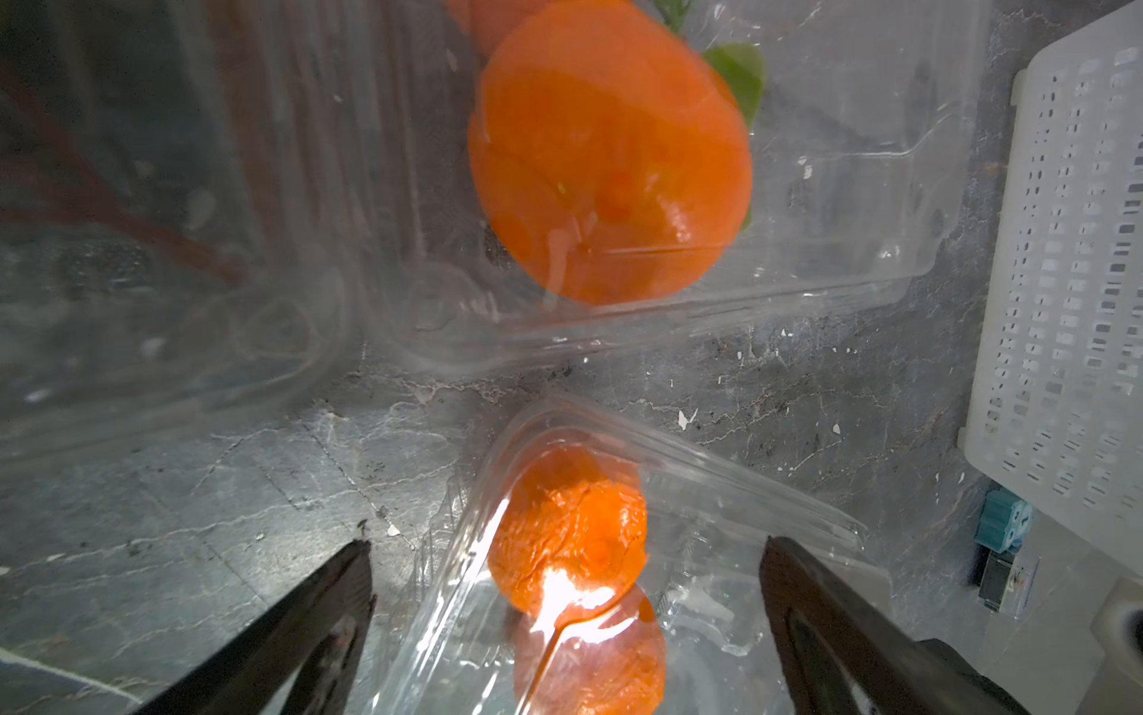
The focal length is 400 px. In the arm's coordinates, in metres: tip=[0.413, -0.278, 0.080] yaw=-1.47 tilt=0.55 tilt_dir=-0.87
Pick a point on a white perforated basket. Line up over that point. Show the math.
White perforated basket: at (1042, 415)
Where the gripper would land: (495, 460)
Gap right in the picture ≈ 0.357 m
Gap up in the picture ≈ -0.026 m (measured parallel to the ground, though from here the point appears above the landing spot)
Picture right, in the arm's axes = (cos(yaw), sin(yaw)) = (cos(-1.47), sin(-1.47)) = (0.101, -0.995)
Picture up, in the arm's axes = (-sin(yaw), cos(yaw)) = (0.995, 0.101)
Move = gap right * picture right + gap up * picture up = 0.357 * (0.101, -0.995) + (-0.026) * (0.995, 0.101) = (0.010, -0.358) m
Target = tip + move = (0.413, -0.278) + (0.010, -0.358) = (0.423, -0.636) m
Length of the move = sqrt(0.010^2 + (-0.358)^2) = 0.358 m
Lined up before moving (within 0.02 m)? 0.358 >= 0.02, so no
